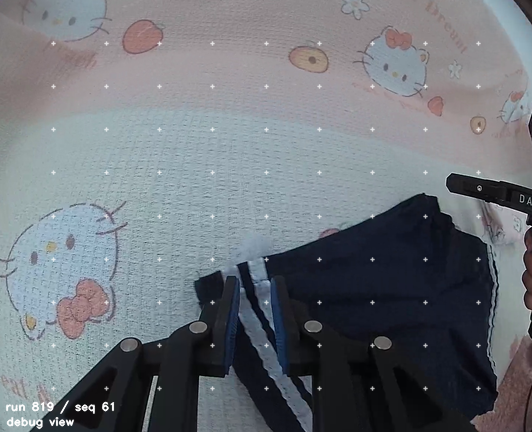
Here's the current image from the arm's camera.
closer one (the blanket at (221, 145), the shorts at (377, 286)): The shorts.
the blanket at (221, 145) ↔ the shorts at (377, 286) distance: 19cm.
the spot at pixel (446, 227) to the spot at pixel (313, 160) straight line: 19cm.
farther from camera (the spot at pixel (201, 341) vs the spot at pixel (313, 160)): The spot at pixel (313, 160).
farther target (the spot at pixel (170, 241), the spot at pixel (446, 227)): The spot at pixel (446, 227).
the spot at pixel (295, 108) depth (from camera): 26cm.
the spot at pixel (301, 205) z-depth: 20cm.
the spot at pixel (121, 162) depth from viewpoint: 18cm.
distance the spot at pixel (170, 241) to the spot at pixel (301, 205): 11cm.
